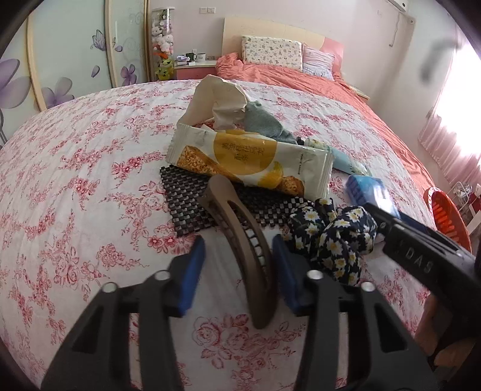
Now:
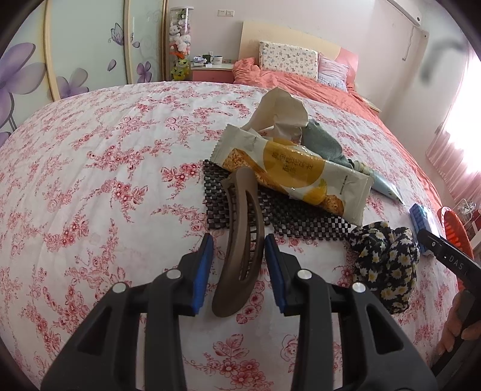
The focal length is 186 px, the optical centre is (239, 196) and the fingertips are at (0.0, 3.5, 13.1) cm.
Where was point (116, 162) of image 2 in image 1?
[80, 162]
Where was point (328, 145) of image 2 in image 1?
[265, 123]
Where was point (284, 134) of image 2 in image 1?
[226, 120]
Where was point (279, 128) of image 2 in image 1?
[218, 114]
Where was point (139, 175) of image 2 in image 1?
[95, 171]
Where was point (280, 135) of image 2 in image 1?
[220, 121]
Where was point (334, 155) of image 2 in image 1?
[271, 132]
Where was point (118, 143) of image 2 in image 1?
[85, 146]
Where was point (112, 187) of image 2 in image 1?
[74, 183]
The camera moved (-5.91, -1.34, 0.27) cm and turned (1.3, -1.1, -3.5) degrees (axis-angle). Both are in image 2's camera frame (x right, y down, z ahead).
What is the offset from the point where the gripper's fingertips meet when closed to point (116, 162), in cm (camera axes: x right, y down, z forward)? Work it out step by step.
Same point in image 1: (80, 162)
Lens distortion: too large to triangulate
Estimated depth ≈ 16.9 cm
Right of the camera ≈ -13.6 cm
Down from the camera ≈ -3.8 cm
Offset = (right, down, depth) - fingertips = (-13.6, -3.8, 16.9) - (0.0, 3.5, 13.1) = (-13.6, -7.3, 3.8) cm
If I closed now, would that point be between the fingertips? no
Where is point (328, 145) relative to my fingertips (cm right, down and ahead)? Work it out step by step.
Same point in image 1: (265, 123)
Lens distortion: too large to triangulate
Estimated depth ≈ 17.4 cm
Right of the camera ≈ 9.4 cm
Down from the camera ≈ -5.4 cm
Offset = (right, down, depth) - fingertips = (9.4, -5.4, 17.4) - (0.0, 3.5, 13.1) = (9.4, -8.9, 4.3) cm
If I closed now, would that point be between the fingertips? no
